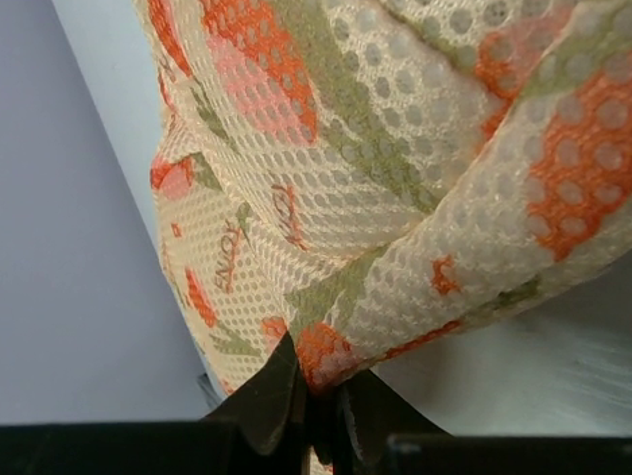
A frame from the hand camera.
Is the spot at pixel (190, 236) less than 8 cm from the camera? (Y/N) N
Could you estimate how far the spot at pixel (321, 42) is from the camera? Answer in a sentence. The distance from the camera to the spot at pixel (321, 42) comes out to 9 cm.
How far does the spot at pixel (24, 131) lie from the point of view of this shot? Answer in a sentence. The distance from the camera to the spot at pixel (24, 131) comes out to 63 cm.
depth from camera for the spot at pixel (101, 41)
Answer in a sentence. The distance between the lens and the spot at pixel (101, 41) is 47 cm.
